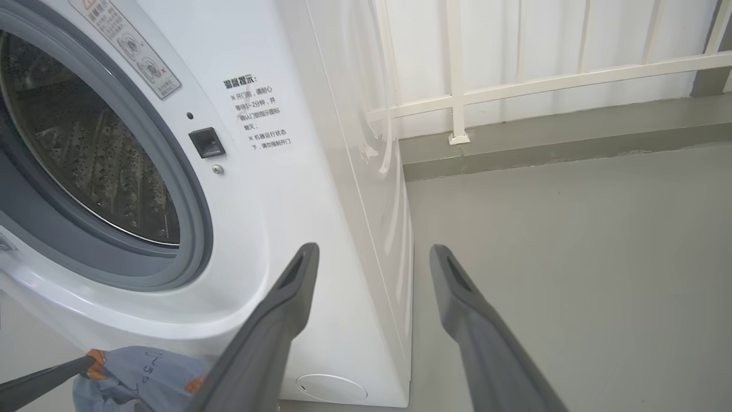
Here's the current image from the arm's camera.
Question: Identify the one closer to the camera: the surface at column 647, row 60 or the surface at column 366, row 186.
Answer: the surface at column 366, row 186

Question: For the white railing at column 514, row 85 and the surface at column 644, row 361, whose distance to the camera is larger?
Answer: the white railing at column 514, row 85

Question: Identify the one closer to the camera: the surface at column 99, row 113 or the surface at column 493, row 218.
Answer: the surface at column 99, row 113

